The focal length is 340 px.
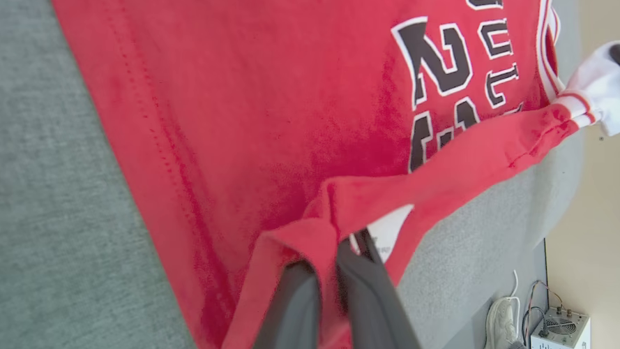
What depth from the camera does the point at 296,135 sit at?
5.77 inches

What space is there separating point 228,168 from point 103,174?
0.04 m

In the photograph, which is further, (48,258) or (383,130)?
(383,130)

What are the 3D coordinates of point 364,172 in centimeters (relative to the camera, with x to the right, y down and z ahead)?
(2.7, -0.1, 17.0)

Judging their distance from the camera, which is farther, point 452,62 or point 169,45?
point 452,62

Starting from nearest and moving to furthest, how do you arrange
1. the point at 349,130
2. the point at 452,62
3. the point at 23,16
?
the point at 23,16
the point at 349,130
the point at 452,62

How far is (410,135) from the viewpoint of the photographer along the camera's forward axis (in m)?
0.19

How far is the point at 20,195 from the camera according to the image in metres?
0.10

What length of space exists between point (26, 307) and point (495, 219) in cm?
31.7

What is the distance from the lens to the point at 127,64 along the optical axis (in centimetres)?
10.7

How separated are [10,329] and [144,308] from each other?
0.04 m

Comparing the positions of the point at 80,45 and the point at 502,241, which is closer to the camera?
the point at 80,45

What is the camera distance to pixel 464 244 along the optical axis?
0.27 meters

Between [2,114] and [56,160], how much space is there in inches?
0.70

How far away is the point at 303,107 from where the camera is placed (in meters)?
0.15

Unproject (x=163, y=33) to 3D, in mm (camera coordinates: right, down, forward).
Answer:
(-48, -47, 112)

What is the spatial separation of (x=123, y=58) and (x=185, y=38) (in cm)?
2.1

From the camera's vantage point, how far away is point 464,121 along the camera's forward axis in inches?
8.79

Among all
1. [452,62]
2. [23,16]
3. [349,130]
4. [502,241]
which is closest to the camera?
[23,16]

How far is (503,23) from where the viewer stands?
9.81 inches

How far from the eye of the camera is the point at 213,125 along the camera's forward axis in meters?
0.12

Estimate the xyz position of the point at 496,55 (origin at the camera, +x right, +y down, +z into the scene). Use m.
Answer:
(0.140, -0.089, 0.245)

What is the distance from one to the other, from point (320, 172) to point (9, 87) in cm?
10.9
